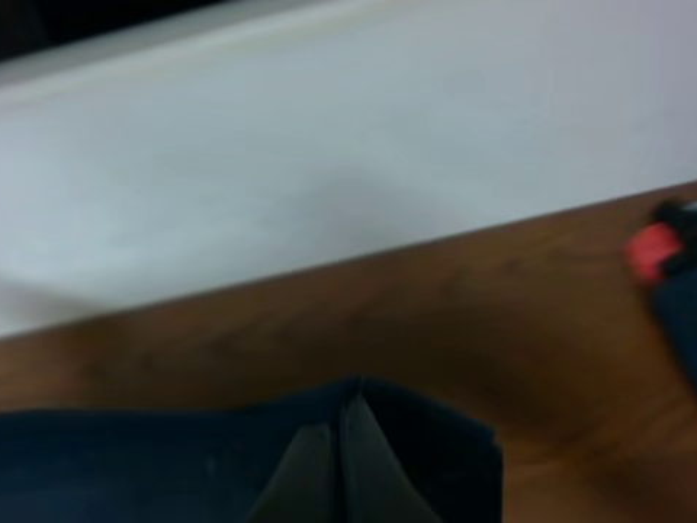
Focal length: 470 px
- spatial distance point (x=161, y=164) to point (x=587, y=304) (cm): 55.4
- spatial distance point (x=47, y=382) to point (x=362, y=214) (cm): 52.6
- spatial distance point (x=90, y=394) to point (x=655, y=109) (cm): 83.4
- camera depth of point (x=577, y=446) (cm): 51.1
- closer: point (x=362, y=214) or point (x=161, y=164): point (x=161, y=164)
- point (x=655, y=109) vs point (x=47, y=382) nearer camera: point (x=655, y=109)
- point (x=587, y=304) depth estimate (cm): 61.3
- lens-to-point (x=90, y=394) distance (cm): 65.4
